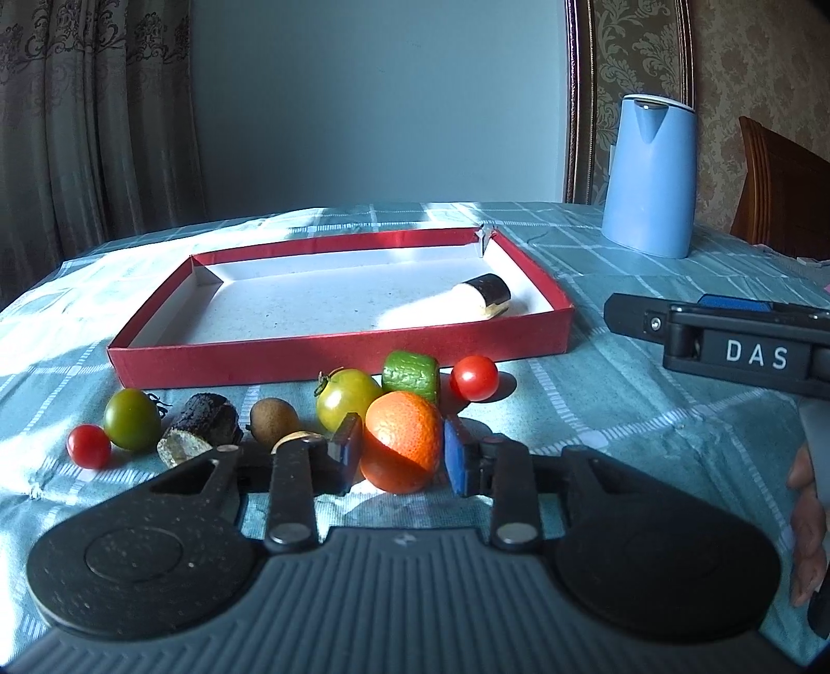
Prompt: Would the red tomato seen at (473, 377) be narrow enough to fit between fingers spread 1 centimetre apart?
Response: no

Prompt: With respect to the camera, is the blue kettle seen at (652, 183) moved farther or closer when it's brought to the yellow-green tomato seen at (344, 392)?
Response: closer

Prompt: If the robot picked up the blue kettle seen at (652, 183), which horizontal direction would it need to carry it to reach the green chunk seen at (407, 370)?
Response: left

